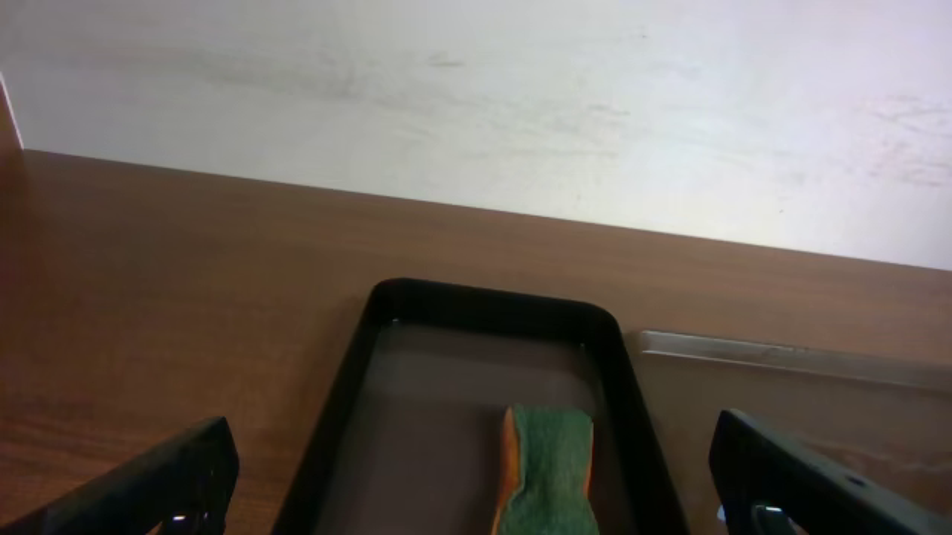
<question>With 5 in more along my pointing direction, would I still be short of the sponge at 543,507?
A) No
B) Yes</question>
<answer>A</answer>
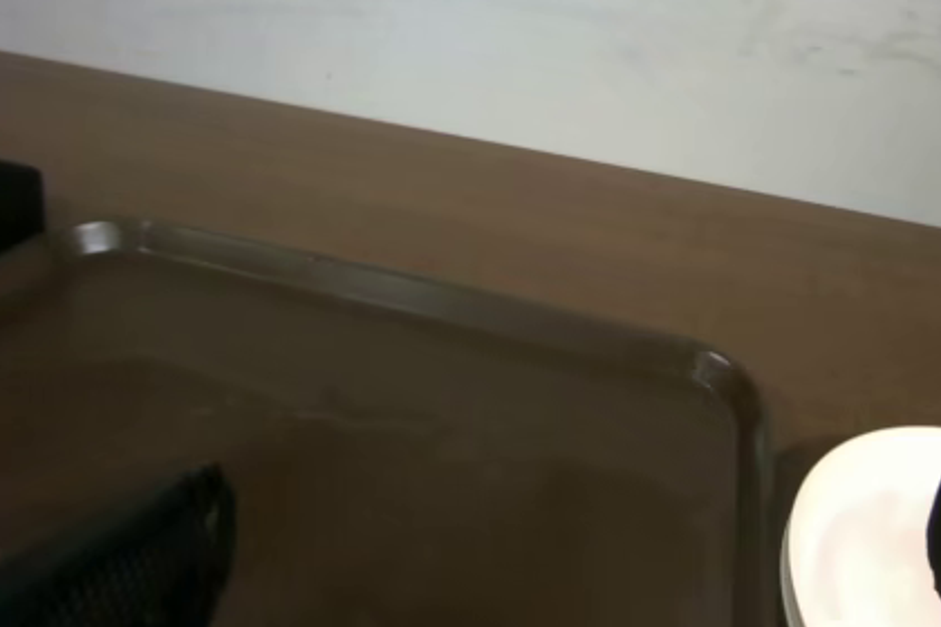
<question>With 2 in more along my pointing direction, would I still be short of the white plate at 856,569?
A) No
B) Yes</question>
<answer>B</answer>
